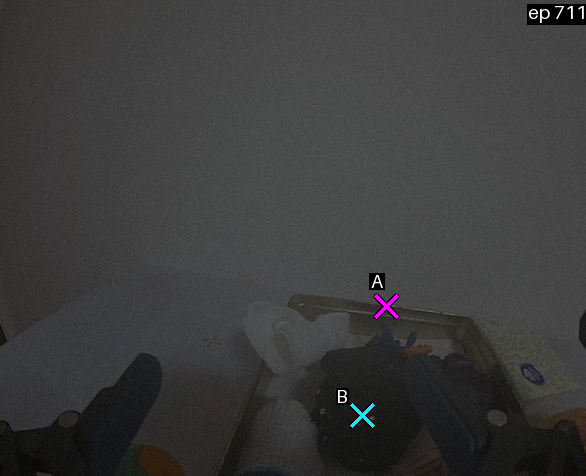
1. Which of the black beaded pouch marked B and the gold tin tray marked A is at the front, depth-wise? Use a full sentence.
Between the black beaded pouch marked B and the gold tin tray marked A, the one more in the foreground is the black beaded pouch.
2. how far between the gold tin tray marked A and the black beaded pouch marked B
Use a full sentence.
A straight line from the gold tin tray marked A to the black beaded pouch marked B would be 15.5 centimeters long.
